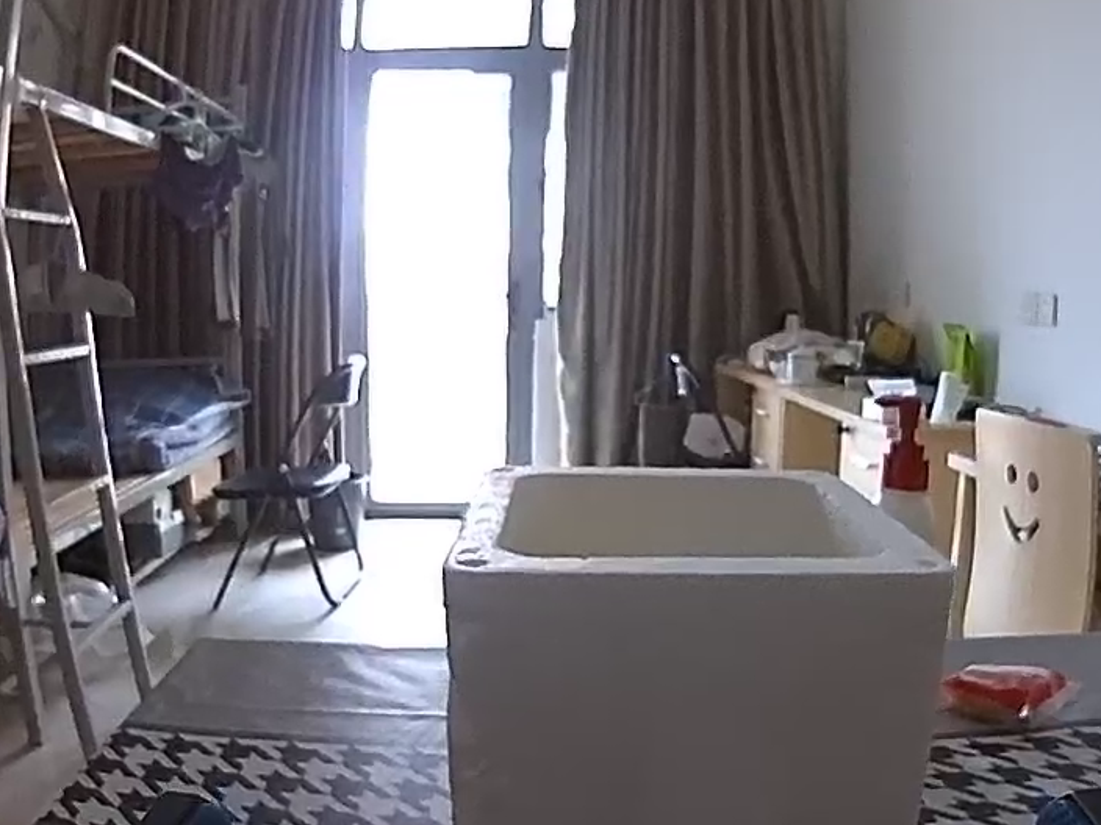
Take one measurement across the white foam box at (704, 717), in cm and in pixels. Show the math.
Actual size ~ 16.6 cm
Edge pixels: (449, 717), (934, 717)
Size in the image = 934 - 449 = 485 px
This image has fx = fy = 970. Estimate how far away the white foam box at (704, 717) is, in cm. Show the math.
Distance from the camera = focal length * actual size / size in the image = 970 * 16.6 / 485 = 33.2 cm
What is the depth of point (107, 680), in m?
2.196
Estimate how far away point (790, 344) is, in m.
3.252
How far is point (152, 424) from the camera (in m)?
2.968
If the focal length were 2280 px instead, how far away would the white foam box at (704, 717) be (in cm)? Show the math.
Distance from the camera = focal length * actual size / size in the image = 2280 * 16.6 / 485 = 78.0 cm
